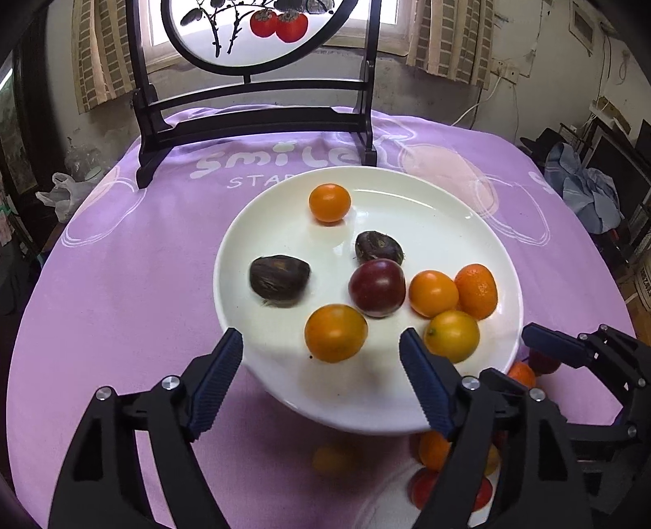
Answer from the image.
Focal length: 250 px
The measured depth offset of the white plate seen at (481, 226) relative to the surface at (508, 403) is 0.16 meters.
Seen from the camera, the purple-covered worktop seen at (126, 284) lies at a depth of 0.19 meters.
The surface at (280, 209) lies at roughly 0.24 meters from the camera.
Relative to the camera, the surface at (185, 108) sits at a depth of 0.74 meters.
